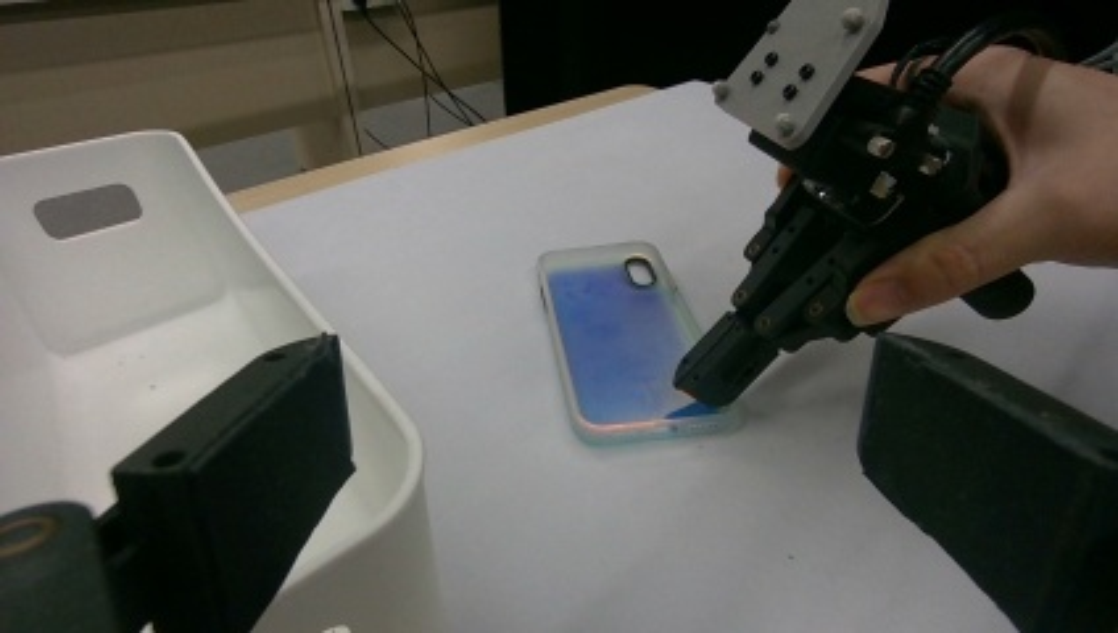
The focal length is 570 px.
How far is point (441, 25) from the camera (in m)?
1.663
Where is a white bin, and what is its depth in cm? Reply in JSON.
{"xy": [148, 301], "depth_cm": 29.7}
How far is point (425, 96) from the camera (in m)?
1.728
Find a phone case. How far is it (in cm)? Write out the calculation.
Position in the image: (623, 323)
Edge pixels: (559, 358), (698, 326)
Size in pixels = √((698 − 559)² + (358 − 326)²) = 143 px
Actual size ≈ 8.1 cm
Distance = focal length × actual size / size in pixels = 570 × 8.1 / 143 = 32.3 cm
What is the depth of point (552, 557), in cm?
20.7
